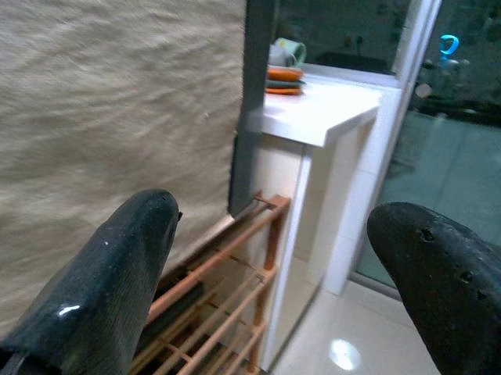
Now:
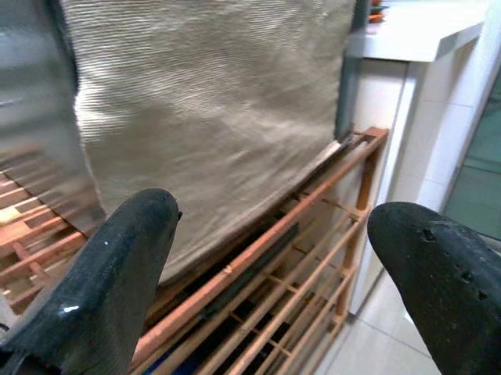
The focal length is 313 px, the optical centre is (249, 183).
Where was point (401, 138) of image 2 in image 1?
[301, 207]
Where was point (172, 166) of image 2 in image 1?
[16, 266]
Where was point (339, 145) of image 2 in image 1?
[233, 219]
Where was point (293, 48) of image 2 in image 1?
[169, 146]
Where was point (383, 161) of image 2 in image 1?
[286, 227]
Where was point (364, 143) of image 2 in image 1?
[267, 210]
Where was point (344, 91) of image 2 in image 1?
[237, 171]
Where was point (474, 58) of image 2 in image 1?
[375, 133]
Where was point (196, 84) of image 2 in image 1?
[48, 190]
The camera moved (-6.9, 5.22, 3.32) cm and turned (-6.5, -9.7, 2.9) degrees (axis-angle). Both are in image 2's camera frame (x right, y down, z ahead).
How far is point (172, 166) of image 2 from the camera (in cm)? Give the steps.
Match in image 1: (16, 266)
Lens distortion: small
Without the rotation = (16, 266) rotated by (6.5, 9.7, -2.9) degrees = (97, 232)
Disparity in x = 97 − 172 = -75 px
Pixels from centre = 97 − 249 = -152 px
Depth = (focal length × move right − pixels from centre × move ahead) ÷ disparity = (313 × (-6.9) − (-152) × 3.32) ÷ (-75) = (-2159.7 − (-504.64)) ÷ (-75) = -1655.06 ÷ (-75) = 22.1 cm
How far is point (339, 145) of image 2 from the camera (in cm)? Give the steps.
Match in image 1: (233, 219)
Lens distortion: small
Without the rotation = (233, 219) rotated by (6.5, 9.7, -2.9) degrees = (287, 183)
Disparity in x = 287 − 339 = -52 px
Pixels from centre = 287 − 249 = 38 px
Depth = (focal length × move right − pixels from centre × move ahead) ÷ disparity = (313 × (-6.9) − 38 × 3.32) ÷ (-52) = (-2159.7 − 126.16) ÷ (-52) = -2285.86 ÷ (-52) = 44.0 cm
